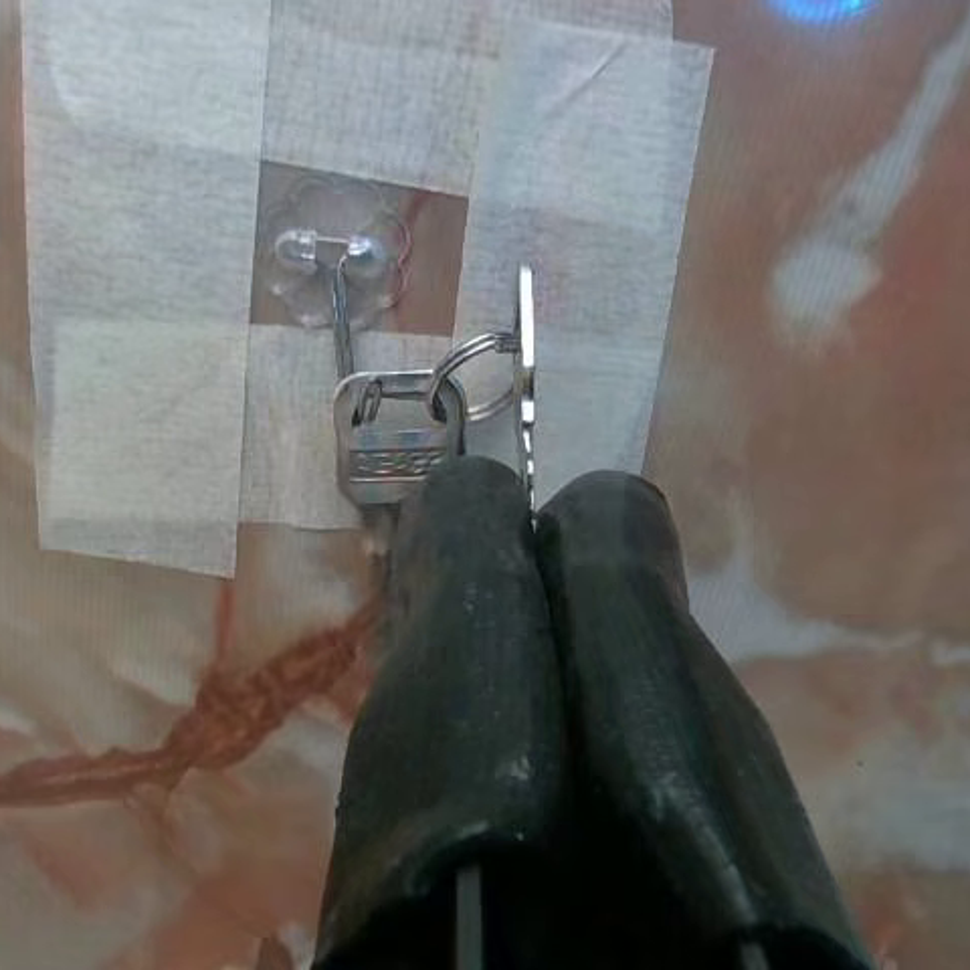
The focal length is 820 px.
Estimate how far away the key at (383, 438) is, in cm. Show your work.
True span: about 1.9 cm
Endpoints: (339, 440), (464, 435)
Apparent span = sqrt((464 - 339)^2 + (440 - 435)^2) = 125 px
Distance from the camera = focal length * true span / apparent span = 820 * 1.9 / 125 = 12.5 cm
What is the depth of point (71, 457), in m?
0.124
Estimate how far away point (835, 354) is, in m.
0.125
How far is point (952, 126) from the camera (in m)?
0.114
